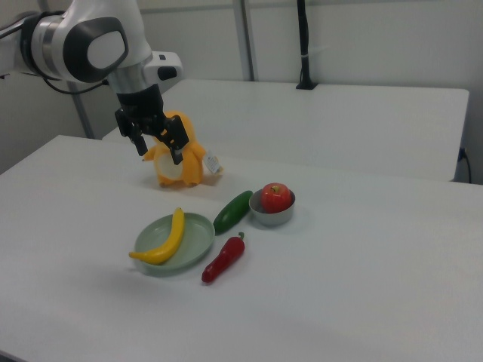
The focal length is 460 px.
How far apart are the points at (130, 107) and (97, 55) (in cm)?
14.9
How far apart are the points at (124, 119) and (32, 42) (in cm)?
24.0
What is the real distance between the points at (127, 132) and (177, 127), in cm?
13.4
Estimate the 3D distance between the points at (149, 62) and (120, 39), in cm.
8.3
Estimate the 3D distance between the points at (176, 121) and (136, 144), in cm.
12.9
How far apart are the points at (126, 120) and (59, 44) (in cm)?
25.4
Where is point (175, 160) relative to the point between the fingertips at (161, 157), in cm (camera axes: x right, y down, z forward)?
3.4, 0.6, -3.9
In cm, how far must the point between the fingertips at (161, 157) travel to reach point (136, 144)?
5.5
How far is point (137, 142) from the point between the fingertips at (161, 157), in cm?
5.5
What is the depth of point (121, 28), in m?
0.70
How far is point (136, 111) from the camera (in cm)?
81.0
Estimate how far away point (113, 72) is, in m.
0.76
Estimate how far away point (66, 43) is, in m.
0.64
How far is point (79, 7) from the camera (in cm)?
66.7
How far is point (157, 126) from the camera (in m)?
0.84
